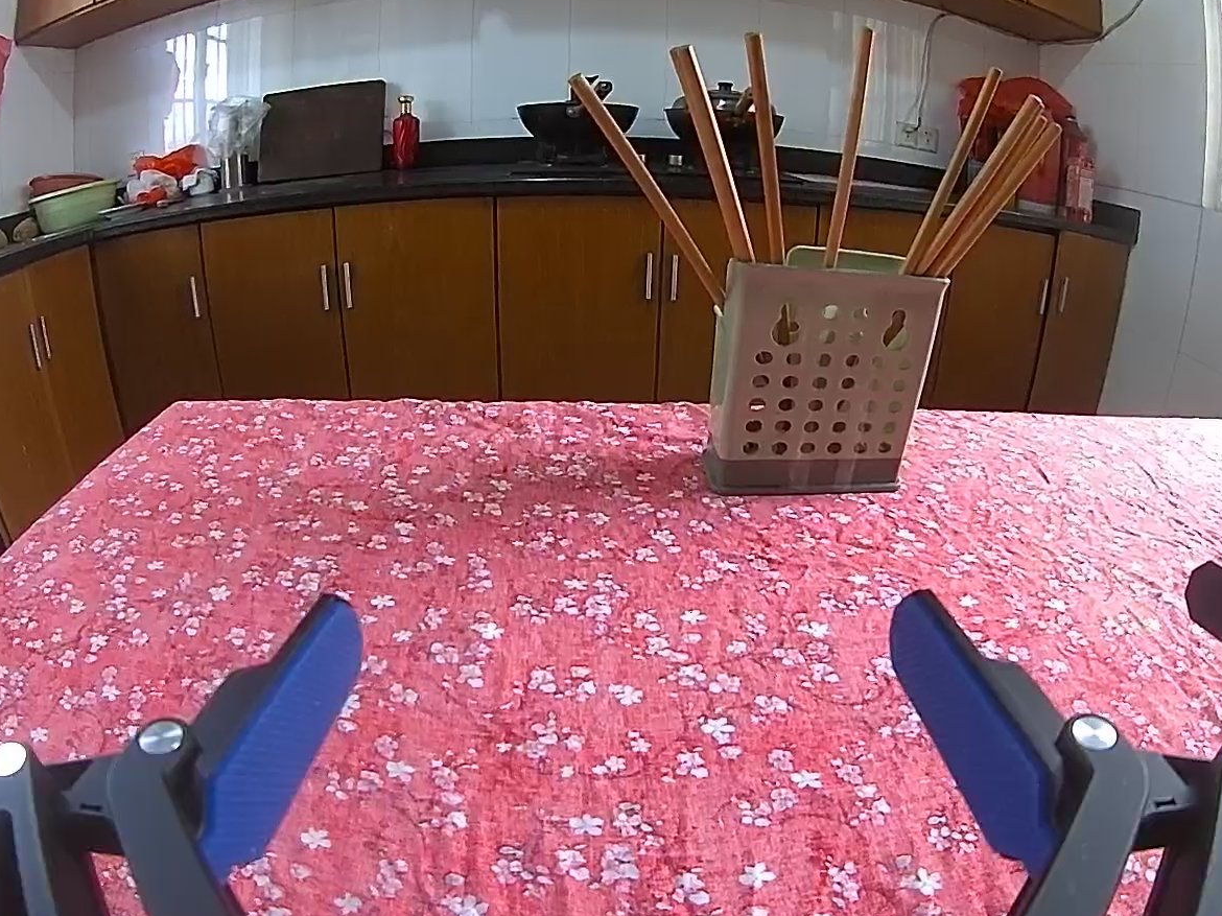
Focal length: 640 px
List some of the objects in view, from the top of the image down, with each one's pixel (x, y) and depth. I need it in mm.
1. brown wooden chopstick: [703, 118], 275 mm
2. black wok: [736, 123], 1505 mm
3. red bottle: [405, 125], 1678 mm
4. black wok: [564, 125], 1469 mm
5. dark cutting board: [333, 128], 1656 mm
6. brown wooden chopstick: [1046, 135], 275 mm
7. red plastic bag: [1043, 186], 1647 mm
8. beige plastic utensil holder: [819, 374], 361 mm

